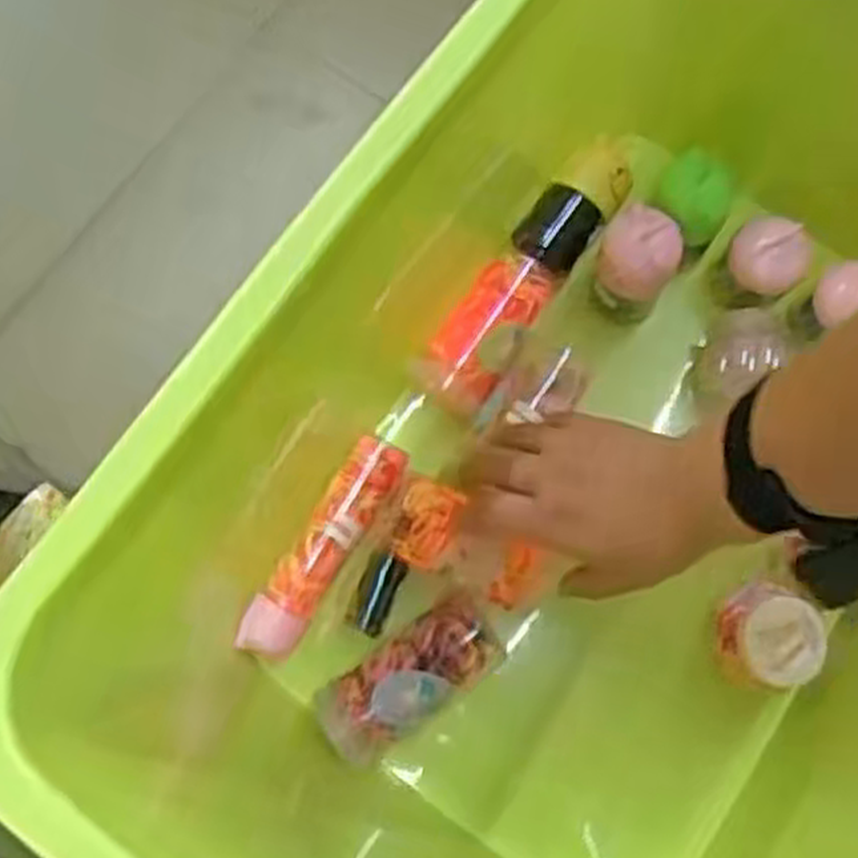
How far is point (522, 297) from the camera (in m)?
0.663
